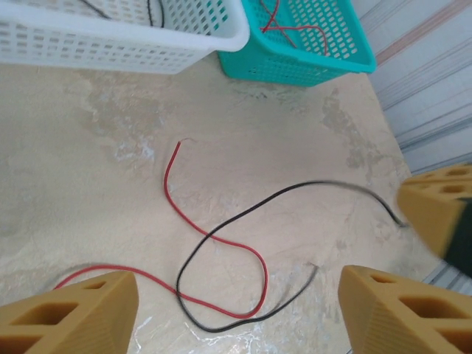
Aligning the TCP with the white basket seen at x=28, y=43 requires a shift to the left.
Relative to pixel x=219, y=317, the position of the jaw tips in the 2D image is higher.
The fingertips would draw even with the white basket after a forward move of 0.178 m.
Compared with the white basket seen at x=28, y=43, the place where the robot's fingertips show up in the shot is lower.
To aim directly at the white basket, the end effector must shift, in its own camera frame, up.
